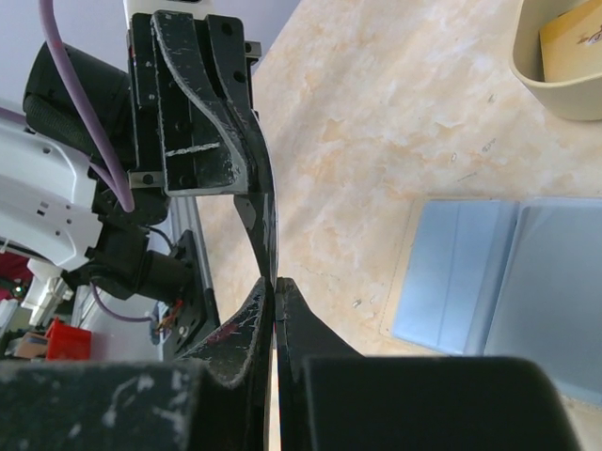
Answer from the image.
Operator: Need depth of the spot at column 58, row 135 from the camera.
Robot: 29.2 cm.
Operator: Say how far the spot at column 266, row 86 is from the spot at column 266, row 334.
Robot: 58.3 cm.
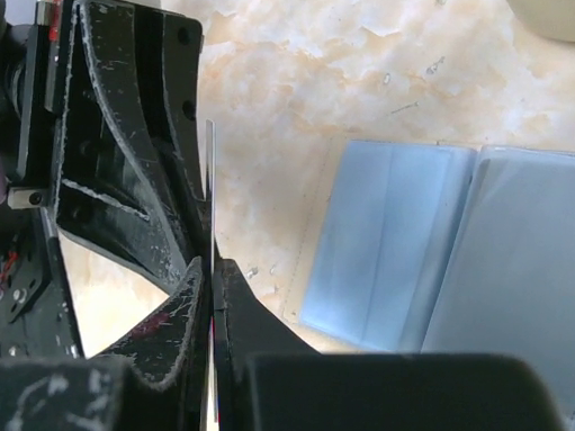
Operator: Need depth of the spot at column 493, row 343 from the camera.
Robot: 19.8 cm.
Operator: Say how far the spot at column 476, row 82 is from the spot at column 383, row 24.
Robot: 7.0 cm.
